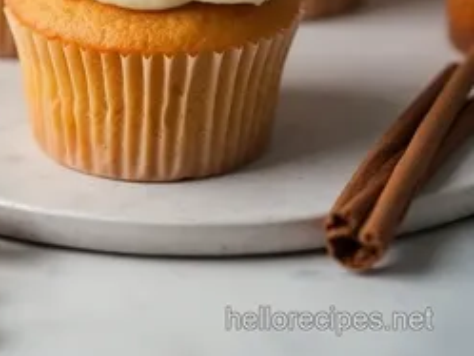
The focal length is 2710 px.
Find the depth of the cupcake liner located at (151, 107). Tell me briefly.
In camera coordinates, the cupcake liner located at (151, 107) has a depth of 64.5 centimetres.
